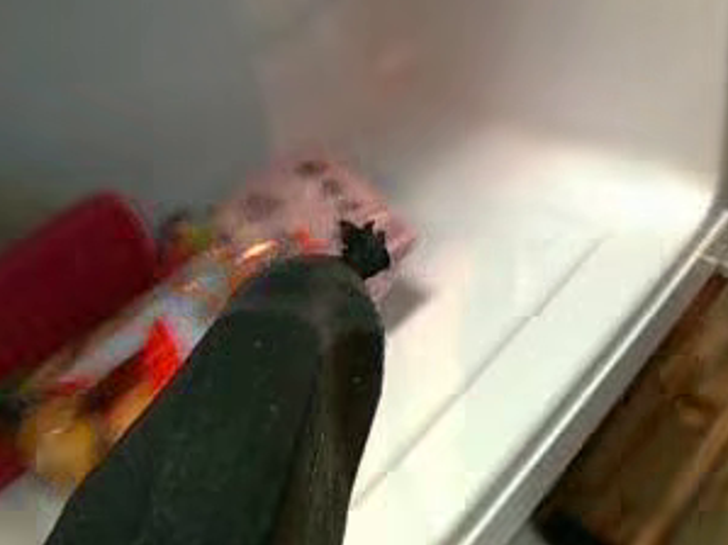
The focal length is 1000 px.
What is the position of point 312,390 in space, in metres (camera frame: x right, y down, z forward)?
(-0.003, 0.008, 0.072)

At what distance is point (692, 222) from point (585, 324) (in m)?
0.074

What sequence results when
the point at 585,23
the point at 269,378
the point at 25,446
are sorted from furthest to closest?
the point at 585,23
the point at 25,446
the point at 269,378

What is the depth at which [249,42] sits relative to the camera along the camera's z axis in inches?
17.01

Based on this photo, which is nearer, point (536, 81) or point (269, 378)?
point (269, 378)

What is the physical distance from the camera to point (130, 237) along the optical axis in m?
0.333

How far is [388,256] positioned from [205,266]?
0.060 m

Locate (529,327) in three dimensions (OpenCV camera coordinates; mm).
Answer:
(61, 20, 359)

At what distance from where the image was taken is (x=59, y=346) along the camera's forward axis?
1.030 ft

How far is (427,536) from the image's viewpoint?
0.297 m

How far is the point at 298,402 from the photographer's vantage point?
0.070 m

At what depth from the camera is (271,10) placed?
43.6cm

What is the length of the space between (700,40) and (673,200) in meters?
0.071

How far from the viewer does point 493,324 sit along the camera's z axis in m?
0.362

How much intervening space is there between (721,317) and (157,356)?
0.238 meters

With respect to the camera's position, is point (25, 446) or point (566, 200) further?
point (566, 200)

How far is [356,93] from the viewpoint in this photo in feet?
1.531

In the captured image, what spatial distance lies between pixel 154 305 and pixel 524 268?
147 millimetres

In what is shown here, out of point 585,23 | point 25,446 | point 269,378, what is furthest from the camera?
point 585,23

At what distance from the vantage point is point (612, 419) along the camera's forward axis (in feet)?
1.235

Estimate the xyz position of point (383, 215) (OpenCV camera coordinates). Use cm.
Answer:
(0.7, -2.0, 34.1)

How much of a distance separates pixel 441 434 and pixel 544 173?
14.8 centimetres

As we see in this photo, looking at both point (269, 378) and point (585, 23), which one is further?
point (585, 23)
